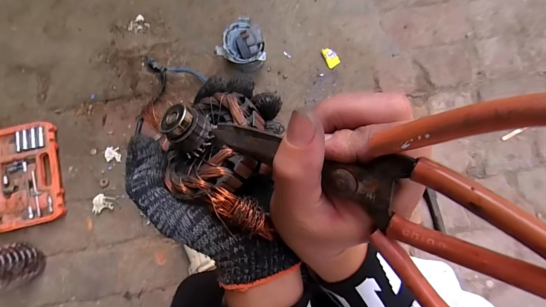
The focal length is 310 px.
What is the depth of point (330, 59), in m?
0.814
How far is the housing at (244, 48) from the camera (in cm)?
78.8
